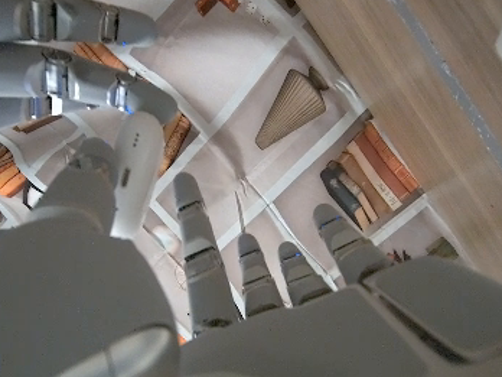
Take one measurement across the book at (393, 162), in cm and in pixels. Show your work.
Actual size ≈ 12.0 cm
Edge pixels: (365, 126), (415, 190)
Size in the image = √((415 − 365)² + (190 − 126)²) = 81 px
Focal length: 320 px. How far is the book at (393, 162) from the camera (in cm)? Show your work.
Depth = focal length × actual size ÷ size in the image = 320 × 12.0 ÷ 81 = 47.4 cm
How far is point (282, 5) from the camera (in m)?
0.475
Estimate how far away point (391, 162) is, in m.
0.501
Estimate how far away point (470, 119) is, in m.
0.243
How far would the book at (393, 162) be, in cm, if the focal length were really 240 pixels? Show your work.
Depth = focal length × actual size ÷ size in the image = 240 × 12.0 ÷ 81 = 35.6 cm
